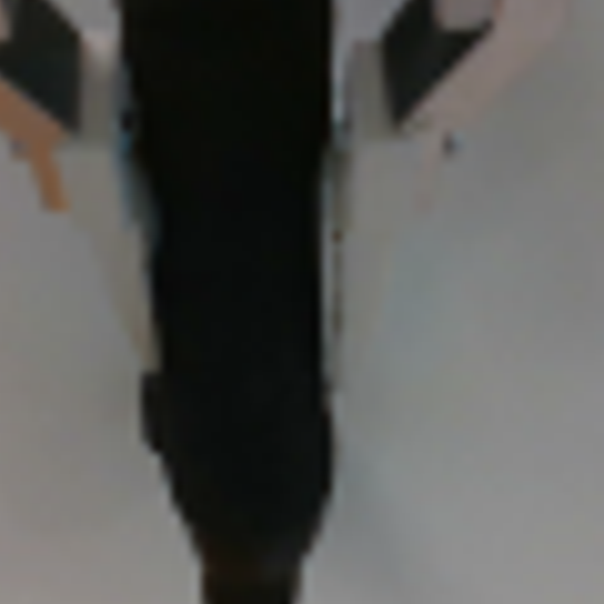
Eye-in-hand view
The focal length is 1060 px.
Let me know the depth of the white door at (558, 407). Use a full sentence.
In camera coordinates, the white door at (558, 407) has a depth of 16.6 inches.

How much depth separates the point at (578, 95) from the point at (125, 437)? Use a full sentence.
The distance from the camera to the point at (125, 437) exceeds that to the point at (578, 95) by 3.6 inches.

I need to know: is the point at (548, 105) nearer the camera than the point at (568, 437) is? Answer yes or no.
Yes.

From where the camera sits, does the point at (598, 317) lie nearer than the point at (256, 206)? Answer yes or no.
No.

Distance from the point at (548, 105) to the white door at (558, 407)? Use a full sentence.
The 3D distance between the white door at (558, 407) and the point at (548, 105) comes to 5.0 inches.

